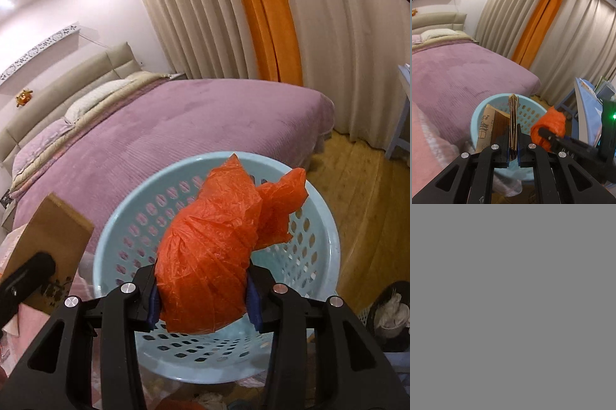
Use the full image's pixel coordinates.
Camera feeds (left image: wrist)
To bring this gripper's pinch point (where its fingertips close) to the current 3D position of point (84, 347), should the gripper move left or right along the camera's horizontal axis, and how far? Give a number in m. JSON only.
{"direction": "left", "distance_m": 0.046}

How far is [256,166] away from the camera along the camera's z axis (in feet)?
0.775

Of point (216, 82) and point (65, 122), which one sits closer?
point (216, 82)

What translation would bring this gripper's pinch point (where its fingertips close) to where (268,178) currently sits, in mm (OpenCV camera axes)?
(79, -70, 102)

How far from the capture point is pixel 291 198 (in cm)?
11.8

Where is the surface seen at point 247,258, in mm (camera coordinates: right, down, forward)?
(22, 28, 97)

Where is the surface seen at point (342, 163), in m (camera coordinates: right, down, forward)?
(0.922, -0.275, 1.047)

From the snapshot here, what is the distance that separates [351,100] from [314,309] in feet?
5.029

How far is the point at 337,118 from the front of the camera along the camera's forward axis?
113.4 cm

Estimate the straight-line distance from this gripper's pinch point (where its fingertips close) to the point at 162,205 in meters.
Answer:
0.170

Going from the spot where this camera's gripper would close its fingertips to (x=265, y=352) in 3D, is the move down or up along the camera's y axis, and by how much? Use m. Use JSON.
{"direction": "down", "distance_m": 0.077}

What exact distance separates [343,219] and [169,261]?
103.3 centimetres

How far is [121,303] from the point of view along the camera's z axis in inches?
2.54

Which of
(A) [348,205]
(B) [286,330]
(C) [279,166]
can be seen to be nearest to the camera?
(B) [286,330]

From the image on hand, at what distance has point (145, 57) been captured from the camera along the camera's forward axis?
179.2cm

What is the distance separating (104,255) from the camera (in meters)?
0.209

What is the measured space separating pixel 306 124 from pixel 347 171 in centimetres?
62.1

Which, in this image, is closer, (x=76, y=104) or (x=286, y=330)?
(x=286, y=330)

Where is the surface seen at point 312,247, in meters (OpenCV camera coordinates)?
(0.113, 0.045, 0.179)

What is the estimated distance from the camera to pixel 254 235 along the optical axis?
100 millimetres

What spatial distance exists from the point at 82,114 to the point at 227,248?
5.585 feet

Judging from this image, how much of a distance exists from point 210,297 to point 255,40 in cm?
173.2

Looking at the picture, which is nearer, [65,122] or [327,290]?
[327,290]

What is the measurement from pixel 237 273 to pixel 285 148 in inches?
24.10

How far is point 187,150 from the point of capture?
0.614m

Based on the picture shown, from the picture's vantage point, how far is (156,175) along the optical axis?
266 mm

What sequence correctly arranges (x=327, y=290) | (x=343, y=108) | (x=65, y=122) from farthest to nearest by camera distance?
(x=65, y=122) > (x=343, y=108) > (x=327, y=290)
